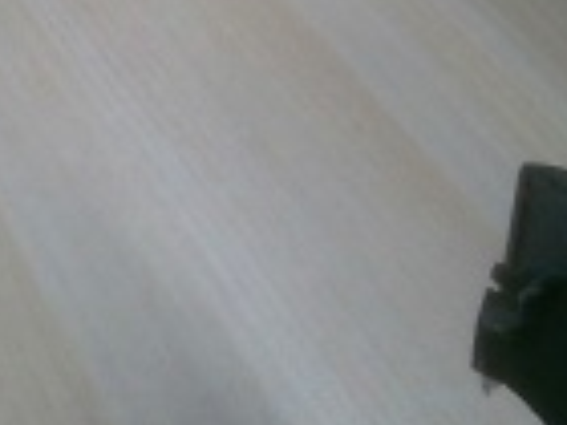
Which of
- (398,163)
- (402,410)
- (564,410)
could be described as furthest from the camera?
(398,163)

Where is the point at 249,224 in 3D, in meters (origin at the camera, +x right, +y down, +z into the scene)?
(-0.007, 0.002, 0.173)

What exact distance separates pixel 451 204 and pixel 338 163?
0.89 inches

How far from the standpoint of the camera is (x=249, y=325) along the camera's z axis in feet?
0.53

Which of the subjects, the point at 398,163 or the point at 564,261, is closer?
the point at 564,261

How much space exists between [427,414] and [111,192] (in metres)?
0.07

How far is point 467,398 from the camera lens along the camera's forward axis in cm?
16.2

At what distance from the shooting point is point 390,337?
0.17m

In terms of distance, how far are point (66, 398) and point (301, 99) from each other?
0.08 metres

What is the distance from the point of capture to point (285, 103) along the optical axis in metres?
0.19

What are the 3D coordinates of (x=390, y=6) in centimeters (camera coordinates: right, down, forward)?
(2.4, -4.7, 20.6)

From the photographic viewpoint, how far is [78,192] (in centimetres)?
17.2

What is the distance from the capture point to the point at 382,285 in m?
0.17

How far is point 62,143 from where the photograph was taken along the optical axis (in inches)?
6.97

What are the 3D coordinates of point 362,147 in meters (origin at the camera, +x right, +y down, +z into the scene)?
(0.015, -0.013, 0.186)

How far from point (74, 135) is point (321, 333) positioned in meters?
0.06

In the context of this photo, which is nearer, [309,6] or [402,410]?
[402,410]

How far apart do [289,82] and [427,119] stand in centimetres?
2.9

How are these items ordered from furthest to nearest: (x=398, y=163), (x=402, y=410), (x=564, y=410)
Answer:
(x=398, y=163) > (x=402, y=410) > (x=564, y=410)

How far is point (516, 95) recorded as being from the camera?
0.646 feet

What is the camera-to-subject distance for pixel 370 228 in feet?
0.58

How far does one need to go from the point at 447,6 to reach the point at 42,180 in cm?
10.0

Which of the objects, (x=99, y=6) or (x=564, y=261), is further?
(x=99, y=6)
